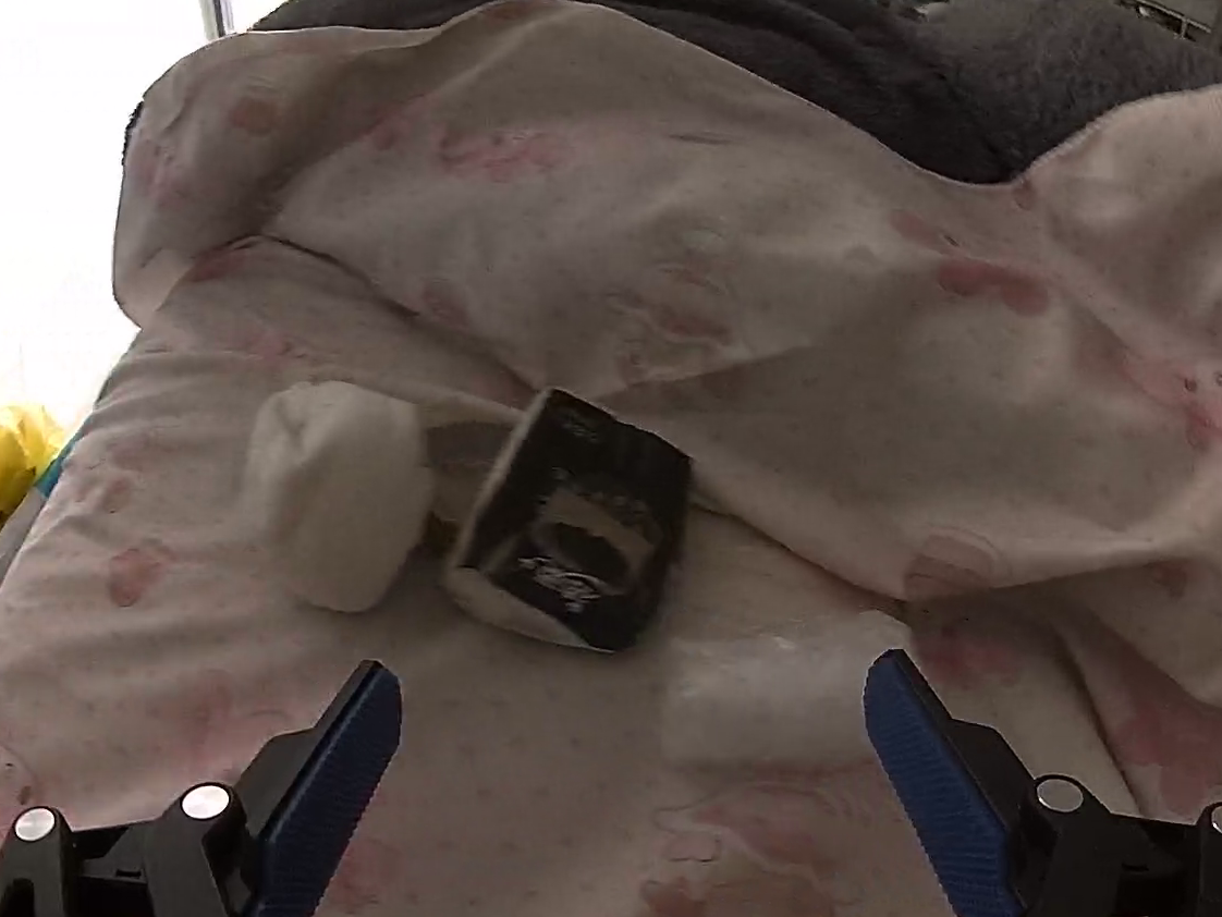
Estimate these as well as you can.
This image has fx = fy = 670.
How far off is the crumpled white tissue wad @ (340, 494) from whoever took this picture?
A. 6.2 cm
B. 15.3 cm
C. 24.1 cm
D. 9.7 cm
B. 15.3 cm

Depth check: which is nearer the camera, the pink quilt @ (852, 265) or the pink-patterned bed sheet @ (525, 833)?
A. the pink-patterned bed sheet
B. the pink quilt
A. the pink-patterned bed sheet

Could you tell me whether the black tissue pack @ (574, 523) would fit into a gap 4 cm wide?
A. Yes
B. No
B. No

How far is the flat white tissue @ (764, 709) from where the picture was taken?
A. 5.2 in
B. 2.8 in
A. 5.2 in

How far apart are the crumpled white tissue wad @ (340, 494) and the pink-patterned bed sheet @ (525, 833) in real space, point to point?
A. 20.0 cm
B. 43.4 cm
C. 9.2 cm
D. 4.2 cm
C. 9.2 cm

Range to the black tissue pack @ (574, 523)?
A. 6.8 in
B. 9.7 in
A. 6.8 in

